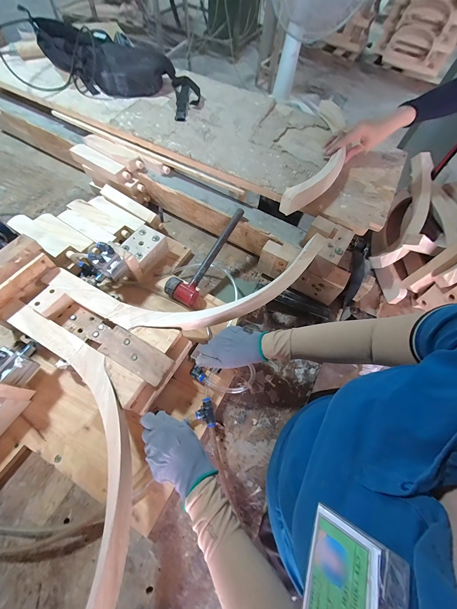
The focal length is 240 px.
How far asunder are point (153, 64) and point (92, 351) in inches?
37.19

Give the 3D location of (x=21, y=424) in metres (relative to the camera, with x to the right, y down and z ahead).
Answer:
(-0.409, 0.237, 0.473)

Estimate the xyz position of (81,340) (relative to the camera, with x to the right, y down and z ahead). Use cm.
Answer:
(-28.9, 7.1, 47.2)

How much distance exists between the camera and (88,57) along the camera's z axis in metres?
0.777

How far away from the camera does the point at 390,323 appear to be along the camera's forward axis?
1.202 feet

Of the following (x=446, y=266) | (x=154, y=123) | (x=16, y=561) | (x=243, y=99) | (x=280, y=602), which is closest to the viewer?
(x=280, y=602)

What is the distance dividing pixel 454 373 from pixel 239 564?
31.9 centimetres

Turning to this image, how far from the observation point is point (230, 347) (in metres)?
0.444

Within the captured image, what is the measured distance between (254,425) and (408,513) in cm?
36.8

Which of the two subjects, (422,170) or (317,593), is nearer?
(317,593)

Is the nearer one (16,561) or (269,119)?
(16,561)

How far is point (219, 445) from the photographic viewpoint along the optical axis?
499 mm

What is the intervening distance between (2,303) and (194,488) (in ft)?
1.640

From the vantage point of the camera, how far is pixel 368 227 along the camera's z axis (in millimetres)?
585

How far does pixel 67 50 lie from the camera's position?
0.793m

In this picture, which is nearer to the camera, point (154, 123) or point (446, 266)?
point (446, 266)

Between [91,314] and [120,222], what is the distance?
0.296m

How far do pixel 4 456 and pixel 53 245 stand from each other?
450 millimetres

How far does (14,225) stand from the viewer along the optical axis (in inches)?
24.24

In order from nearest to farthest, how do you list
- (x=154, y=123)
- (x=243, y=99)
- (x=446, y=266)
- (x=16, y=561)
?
(x=16, y=561) → (x=446, y=266) → (x=154, y=123) → (x=243, y=99)

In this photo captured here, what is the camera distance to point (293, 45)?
1.133 metres

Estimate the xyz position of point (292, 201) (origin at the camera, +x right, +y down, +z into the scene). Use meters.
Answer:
(0.140, -0.224, 0.522)

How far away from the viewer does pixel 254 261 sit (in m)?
0.733
